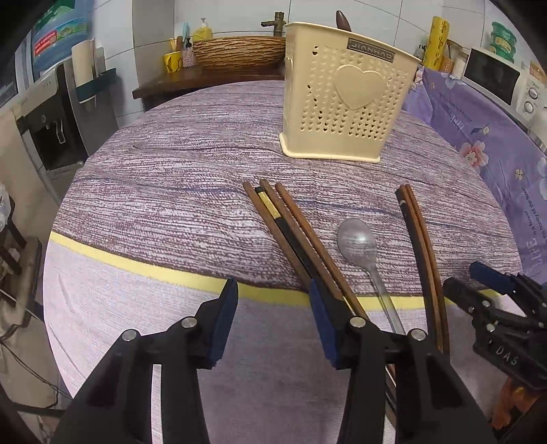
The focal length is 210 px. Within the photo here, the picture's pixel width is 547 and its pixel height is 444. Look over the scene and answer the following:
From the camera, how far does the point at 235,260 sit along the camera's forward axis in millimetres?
150

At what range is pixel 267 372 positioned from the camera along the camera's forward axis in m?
0.105

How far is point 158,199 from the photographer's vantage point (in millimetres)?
180

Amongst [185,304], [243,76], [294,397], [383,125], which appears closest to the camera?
[294,397]

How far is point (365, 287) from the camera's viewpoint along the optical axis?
5.61 inches

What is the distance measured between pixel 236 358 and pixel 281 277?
64 mm

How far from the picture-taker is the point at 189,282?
0.136 meters

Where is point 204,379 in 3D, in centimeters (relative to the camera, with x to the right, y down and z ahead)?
(-4.2, 9.1, 9.8)

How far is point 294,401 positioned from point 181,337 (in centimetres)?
8.2

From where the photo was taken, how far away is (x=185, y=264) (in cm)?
14.4

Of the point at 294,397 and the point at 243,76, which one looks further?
the point at 243,76

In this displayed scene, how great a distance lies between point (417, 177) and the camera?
23.9 cm

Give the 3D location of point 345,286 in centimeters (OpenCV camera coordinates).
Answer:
(5.0, 4.0, 13.8)

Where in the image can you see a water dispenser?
(51, 113)

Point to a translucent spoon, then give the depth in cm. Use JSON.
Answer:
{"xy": [359, 242], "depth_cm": 15.4}

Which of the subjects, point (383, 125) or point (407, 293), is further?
point (383, 125)

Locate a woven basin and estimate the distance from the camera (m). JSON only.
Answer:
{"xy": [236, 51], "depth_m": 0.501}

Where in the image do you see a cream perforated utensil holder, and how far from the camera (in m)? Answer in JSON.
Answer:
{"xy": [345, 99], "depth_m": 0.175}

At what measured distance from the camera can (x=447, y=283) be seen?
12.5 centimetres

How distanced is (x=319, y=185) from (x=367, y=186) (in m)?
0.057

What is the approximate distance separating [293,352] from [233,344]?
3.7 centimetres

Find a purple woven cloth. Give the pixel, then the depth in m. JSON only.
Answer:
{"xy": [178, 178], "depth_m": 0.201}
